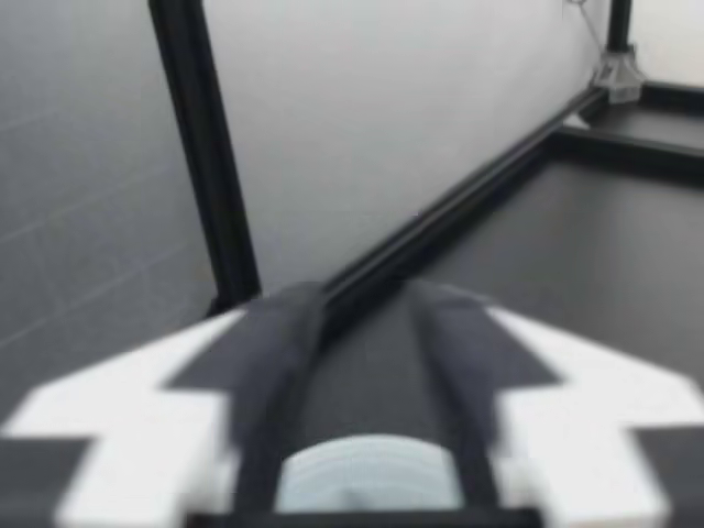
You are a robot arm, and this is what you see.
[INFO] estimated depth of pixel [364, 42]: 19.7 inches
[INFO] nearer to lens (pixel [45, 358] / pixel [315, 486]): pixel [315, 486]
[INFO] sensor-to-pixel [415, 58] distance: 21.6 inches
